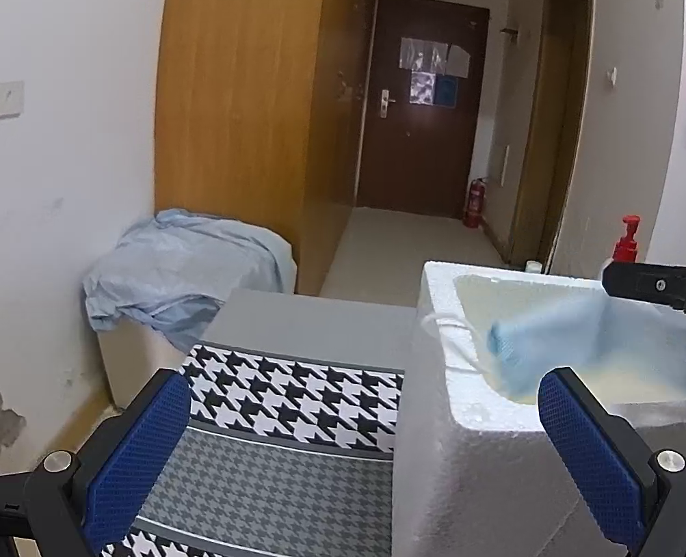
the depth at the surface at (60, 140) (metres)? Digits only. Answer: 0.900
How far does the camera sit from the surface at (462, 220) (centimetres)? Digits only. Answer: 389.7
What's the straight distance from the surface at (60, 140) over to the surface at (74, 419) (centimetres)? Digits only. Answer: 84.5
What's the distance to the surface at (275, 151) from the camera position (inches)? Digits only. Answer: 54.6
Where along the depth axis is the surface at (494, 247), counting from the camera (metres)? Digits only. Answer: 3.261
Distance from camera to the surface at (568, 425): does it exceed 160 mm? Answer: no
